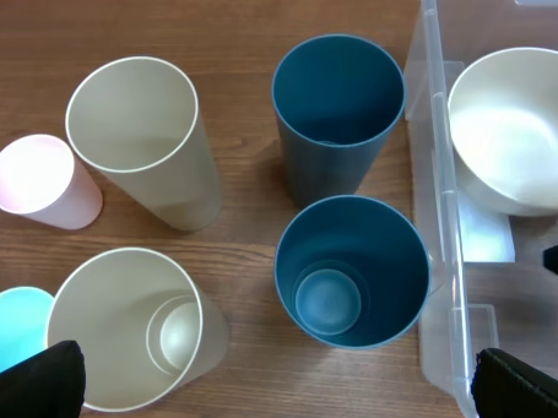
The gripper is, relative to the pink cup at (x=42, y=188) in this image, on the right.
In image terms, the vertical direction the pink cup at (x=42, y=188) must move to reach the light blue cup at (x=6, y=331) is down.
Side of the light blue cup at (x=6, y=331) the gripper is on (as seen in the image): right
